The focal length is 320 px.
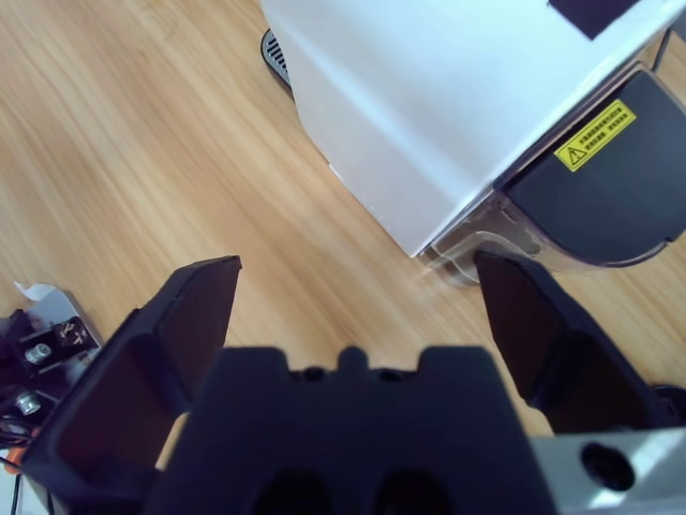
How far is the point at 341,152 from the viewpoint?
0.270 metres

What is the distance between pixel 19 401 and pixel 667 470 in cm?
38.1

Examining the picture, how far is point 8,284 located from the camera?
30.2cm

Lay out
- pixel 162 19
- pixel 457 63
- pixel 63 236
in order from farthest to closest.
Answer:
pixel 162 19
pixel 63 236
pixel 457 63

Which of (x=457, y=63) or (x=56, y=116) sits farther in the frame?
(x=56, y=116)

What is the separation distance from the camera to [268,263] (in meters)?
0.309

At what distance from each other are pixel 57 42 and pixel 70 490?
508 mm

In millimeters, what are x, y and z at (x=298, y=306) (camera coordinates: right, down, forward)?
(-51, 32, 303)

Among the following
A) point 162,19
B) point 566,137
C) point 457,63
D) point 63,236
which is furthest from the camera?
point 162,19

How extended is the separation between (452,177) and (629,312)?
0.277 m

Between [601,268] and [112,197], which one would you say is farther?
[112,197]

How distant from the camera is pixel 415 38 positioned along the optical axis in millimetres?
127

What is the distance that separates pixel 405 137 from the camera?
170 mm

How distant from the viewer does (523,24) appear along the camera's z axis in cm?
10.2

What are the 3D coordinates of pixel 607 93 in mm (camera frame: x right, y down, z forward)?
(122, -86, 149)

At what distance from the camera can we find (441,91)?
0.132m

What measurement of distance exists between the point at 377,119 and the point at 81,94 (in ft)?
1.168

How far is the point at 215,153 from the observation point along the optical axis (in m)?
0.324

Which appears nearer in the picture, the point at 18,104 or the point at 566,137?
the point at 566,137

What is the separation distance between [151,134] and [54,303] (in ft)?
0.618

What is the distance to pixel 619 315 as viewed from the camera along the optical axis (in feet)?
0.998

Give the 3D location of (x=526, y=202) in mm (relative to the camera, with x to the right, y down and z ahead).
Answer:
(78, -31, 142)

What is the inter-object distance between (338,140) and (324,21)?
0.315ft
